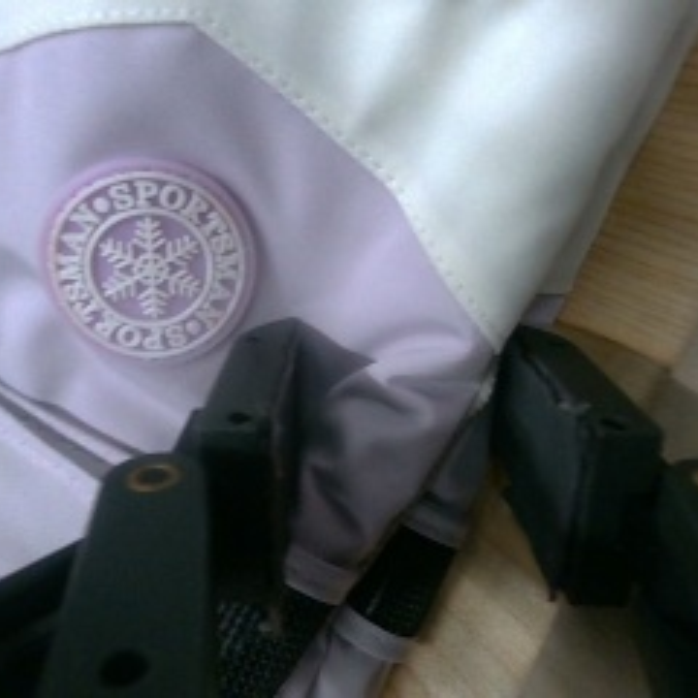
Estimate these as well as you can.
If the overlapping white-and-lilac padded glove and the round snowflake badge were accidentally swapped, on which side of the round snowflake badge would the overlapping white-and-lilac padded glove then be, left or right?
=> left
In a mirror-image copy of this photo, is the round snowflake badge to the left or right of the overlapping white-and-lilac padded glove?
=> right
